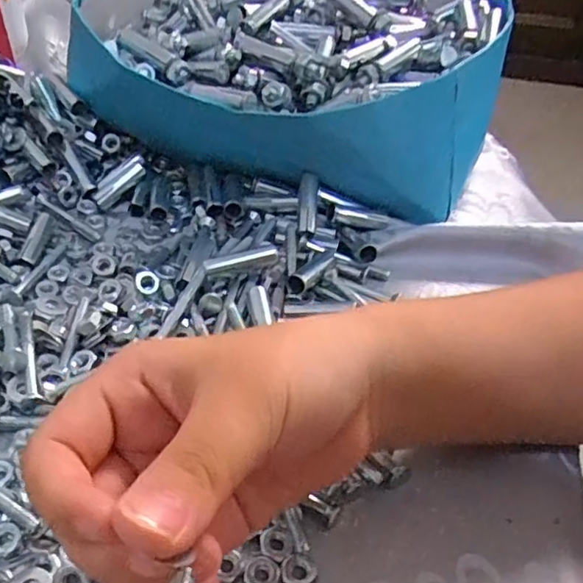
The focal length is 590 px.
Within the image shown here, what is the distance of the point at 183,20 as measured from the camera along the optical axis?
0.398 meters

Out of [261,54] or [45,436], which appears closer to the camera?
[45,436]

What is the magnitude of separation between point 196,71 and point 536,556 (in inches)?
11.92

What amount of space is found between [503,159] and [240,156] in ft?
0.723

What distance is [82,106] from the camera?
40.9cm

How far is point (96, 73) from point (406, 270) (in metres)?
0.226

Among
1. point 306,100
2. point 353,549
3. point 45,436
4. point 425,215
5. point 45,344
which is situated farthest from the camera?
point 425,215

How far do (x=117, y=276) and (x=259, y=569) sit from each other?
0.181 meters

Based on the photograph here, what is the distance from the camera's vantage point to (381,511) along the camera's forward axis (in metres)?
0.247

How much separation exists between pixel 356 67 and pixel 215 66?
0.270ft

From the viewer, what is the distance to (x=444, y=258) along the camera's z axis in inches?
14.66

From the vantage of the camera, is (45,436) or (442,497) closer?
(45,436)

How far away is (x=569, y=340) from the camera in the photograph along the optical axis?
0.250m

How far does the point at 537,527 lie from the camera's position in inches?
9.82

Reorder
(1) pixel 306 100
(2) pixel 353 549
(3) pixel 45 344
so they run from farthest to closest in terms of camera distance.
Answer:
(1) pixel 306 100, (3) pixel 45 344, (2) pixel 353 549

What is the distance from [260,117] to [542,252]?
0.186 m

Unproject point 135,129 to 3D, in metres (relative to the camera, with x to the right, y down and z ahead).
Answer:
(-0.106, -0.109, 0.407)

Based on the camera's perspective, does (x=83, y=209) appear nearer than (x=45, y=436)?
No

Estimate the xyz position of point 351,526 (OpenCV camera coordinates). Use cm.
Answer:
(2.5, 9.9, 24.0)

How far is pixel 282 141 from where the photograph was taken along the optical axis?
34.9 centimetres

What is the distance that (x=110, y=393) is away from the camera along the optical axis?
161 millimetres

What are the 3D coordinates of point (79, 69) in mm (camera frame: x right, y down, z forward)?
(-137, -142, 389)

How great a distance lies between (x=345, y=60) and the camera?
36.7 cm
